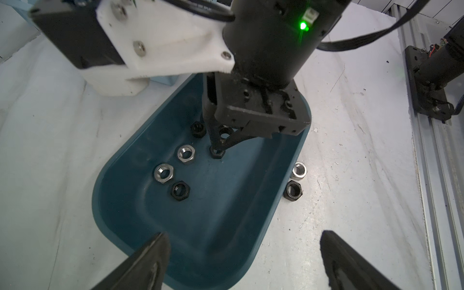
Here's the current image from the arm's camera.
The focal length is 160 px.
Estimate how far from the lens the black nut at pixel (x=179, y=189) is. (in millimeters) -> 210
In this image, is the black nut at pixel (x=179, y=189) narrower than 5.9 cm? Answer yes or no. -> yes
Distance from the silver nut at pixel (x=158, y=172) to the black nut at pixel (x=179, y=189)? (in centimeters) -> 3.5
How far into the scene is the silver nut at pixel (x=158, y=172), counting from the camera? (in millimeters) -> 211
